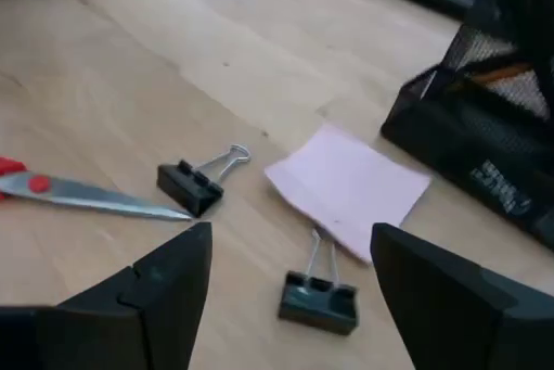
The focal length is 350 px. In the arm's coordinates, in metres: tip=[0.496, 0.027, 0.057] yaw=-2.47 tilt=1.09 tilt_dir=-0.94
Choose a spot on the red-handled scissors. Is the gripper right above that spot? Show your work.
Red-handled scissors: pixel (12, 180)
Spot straight below the gripper: (270, 312)
Error right in the image ≈ -0.136 m
Error up in the image ≈ 0.060 m
Image right, in the arm's axes = (cos(yaw), sin(yaw)) = (cos(-2.47), sin(-2.47)) = (-0.783, -0.622)
Image up, in the arm's axes = (-sin(yaw), cos(yaw)) = (0.622, -0.783)
Move = error right × image right + error up × image up = -0.136 × (-0.783, -0.622) + 0.060 × (0.622, -0.783) = (0.144, 0.038) m
New position = tip + move = (0.496, 0.027) + (0.144, 0.038) = (0.640, 0.065) m
Length of the move = √(0.144² + 0.038²) = 0.149 m
Lined up (within 0.02 m)? 0.149 ≥ 0.02, so no
